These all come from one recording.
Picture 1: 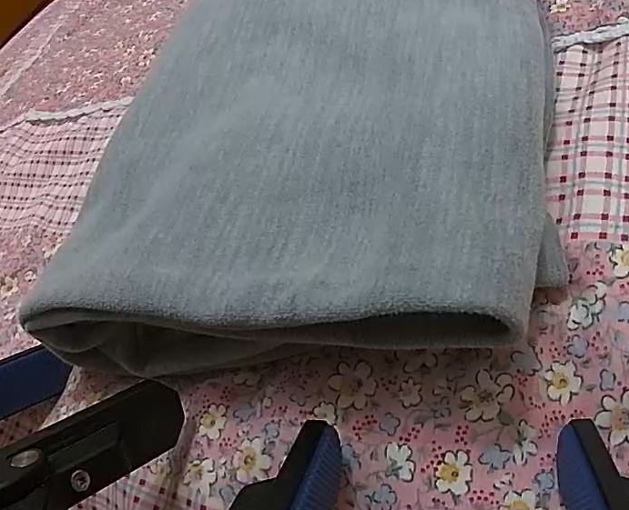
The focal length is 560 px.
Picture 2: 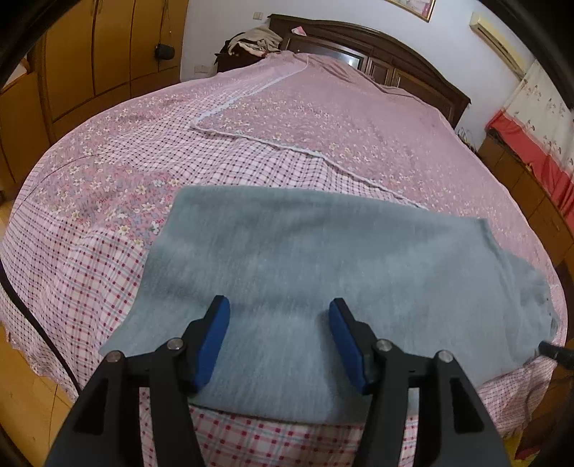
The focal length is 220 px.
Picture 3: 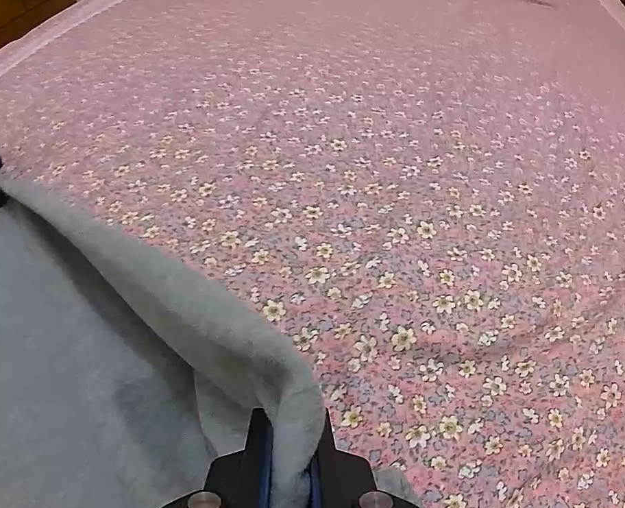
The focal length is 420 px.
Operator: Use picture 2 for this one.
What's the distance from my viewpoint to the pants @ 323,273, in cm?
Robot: 13.7 centimeters
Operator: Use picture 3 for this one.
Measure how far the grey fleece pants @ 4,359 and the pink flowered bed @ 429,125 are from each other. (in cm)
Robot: 31.7 centimeters
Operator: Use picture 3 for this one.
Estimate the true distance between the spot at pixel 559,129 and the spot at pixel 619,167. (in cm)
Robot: 6.4 centimeters
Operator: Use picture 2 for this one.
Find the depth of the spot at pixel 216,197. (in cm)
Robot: 15.4 centimeters
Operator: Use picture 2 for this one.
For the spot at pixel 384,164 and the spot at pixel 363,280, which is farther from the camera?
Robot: The spot at pixel 384,164
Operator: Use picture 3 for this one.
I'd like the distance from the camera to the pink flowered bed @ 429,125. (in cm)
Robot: 31.0 centimeters
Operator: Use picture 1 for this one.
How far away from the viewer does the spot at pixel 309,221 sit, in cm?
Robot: 11.6 centimeters
